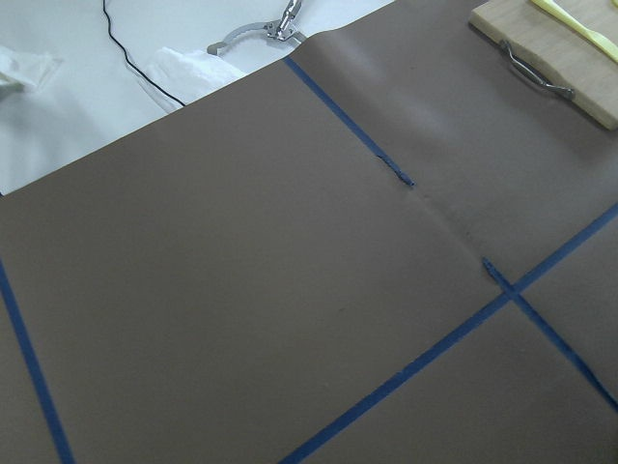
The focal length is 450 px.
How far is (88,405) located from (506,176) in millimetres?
469

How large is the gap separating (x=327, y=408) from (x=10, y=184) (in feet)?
1.701

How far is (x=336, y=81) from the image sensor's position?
55.6 cm

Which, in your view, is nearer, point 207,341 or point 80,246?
point 207,341

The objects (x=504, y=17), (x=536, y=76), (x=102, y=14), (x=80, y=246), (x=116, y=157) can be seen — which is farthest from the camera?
(x=102, y=14)

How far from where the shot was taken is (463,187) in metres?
0.485

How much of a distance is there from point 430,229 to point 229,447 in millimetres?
277

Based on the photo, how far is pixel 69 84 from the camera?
0.692 meters

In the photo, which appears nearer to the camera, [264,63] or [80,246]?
[80,246]

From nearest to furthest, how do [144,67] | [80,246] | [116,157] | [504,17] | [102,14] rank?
[80,246] < [116,157] < [504,17] < [144,67] < [102,14]

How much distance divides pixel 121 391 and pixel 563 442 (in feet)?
1.231

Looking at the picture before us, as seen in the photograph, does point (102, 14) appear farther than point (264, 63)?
Yes

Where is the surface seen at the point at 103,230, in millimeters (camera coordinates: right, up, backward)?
(-212, 4, -463)

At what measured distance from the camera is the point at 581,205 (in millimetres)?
474

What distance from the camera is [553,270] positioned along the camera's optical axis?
1.445 ft

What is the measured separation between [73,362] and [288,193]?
0.259 meters

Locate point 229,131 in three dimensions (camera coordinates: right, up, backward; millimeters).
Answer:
(-93, 120, -523)

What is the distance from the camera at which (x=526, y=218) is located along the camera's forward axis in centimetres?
46.7

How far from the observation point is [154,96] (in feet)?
2.220

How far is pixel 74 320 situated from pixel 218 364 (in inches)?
5.69

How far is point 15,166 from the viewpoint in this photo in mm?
616

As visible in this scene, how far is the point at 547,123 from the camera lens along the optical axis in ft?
1.726

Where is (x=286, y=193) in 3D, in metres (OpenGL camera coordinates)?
(-0.025, 0.044, -0.483)
